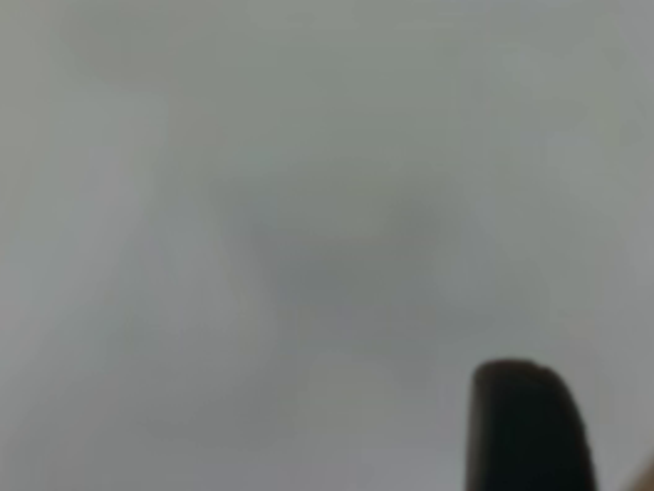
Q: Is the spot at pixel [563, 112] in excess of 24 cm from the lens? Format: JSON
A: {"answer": true}
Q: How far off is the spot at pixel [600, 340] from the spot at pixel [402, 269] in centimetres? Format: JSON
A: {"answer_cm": 9.0}
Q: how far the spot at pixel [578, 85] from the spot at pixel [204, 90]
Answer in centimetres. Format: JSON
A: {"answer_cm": 15.7}
